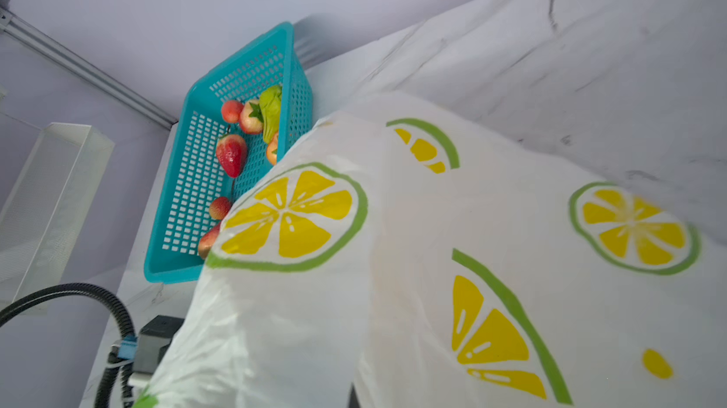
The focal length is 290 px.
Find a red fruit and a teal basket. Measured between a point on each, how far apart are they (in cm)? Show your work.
Red fruit: pixel (231, 148), depth ≈ 52.9 cm
Teal basket: pixel (263, 65), depth ≈ 50.0 cm
Gap in the image plane ≈ 14.3 cm
Depth gap = 52.9 - 50.0 = 2.9 cm
Total distance = √(gap in the image plane² + depth gap²) = √(14.3² + 2.9²) = 14.6 cm
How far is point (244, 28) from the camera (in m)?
0.527
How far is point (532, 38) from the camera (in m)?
0.336
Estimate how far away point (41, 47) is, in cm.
61.6
